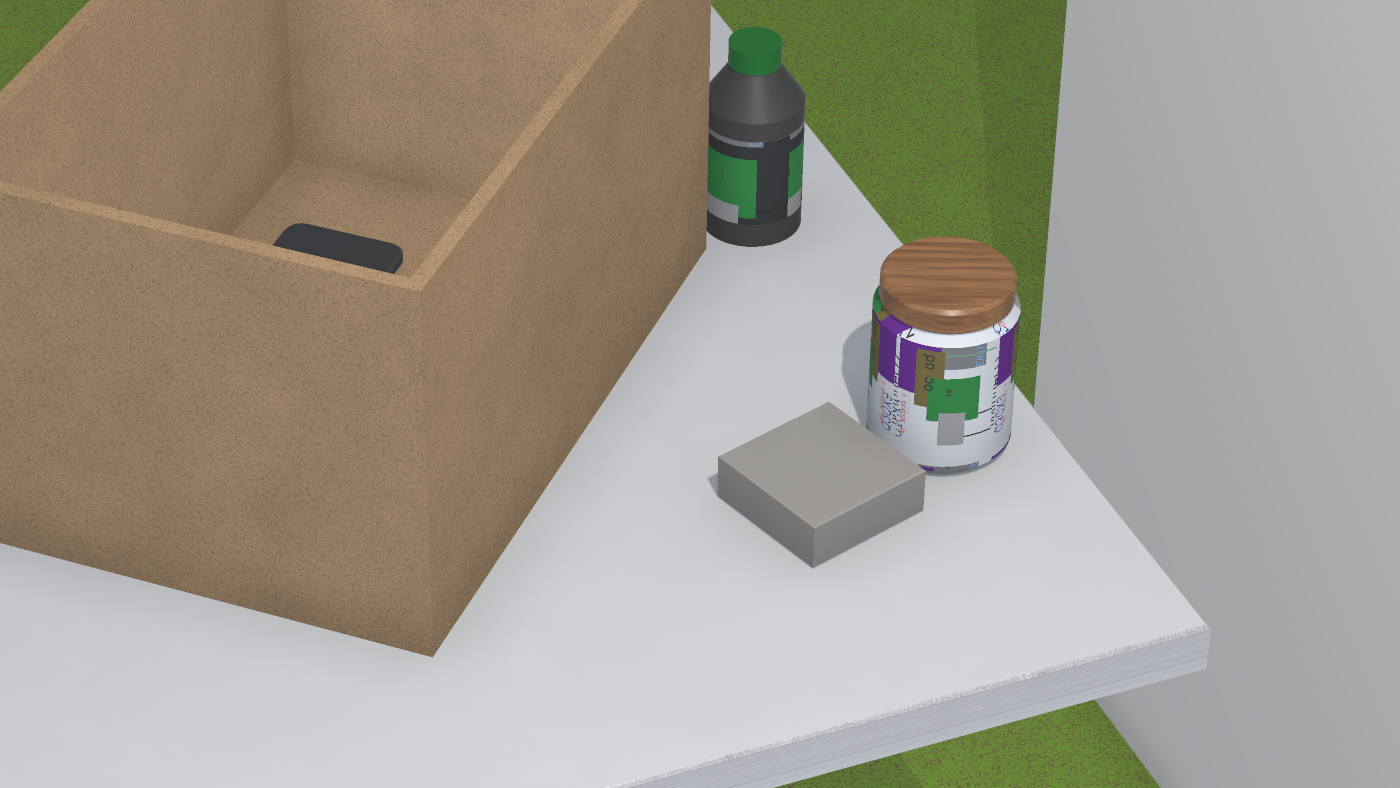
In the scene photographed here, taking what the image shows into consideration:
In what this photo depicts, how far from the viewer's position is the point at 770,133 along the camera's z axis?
2.174 meters

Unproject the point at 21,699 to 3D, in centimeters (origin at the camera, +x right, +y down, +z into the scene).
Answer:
(-32.8, 14.8, 190.1)

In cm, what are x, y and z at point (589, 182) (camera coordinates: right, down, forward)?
(-5.6, -10.7, 199.4)

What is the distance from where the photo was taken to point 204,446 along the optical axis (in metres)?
1.905

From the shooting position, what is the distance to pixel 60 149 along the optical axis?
198.7cm

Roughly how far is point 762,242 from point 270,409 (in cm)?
42.8

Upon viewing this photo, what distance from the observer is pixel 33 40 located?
3.553 m

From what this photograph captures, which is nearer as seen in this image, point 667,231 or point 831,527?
point 831,527

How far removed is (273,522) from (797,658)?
0.265 metres

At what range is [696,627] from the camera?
195.2 centimetres

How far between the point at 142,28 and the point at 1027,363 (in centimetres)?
127.4

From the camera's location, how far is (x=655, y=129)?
6.817 feet

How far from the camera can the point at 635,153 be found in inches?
80.89

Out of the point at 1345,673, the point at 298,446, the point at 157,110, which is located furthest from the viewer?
the point at 1345,673

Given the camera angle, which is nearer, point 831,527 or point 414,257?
point 831,527

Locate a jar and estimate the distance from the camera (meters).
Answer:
(944,353), 2.000 meters

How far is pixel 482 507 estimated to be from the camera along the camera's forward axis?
195.1 cm

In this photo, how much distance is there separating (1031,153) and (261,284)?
1678 mm
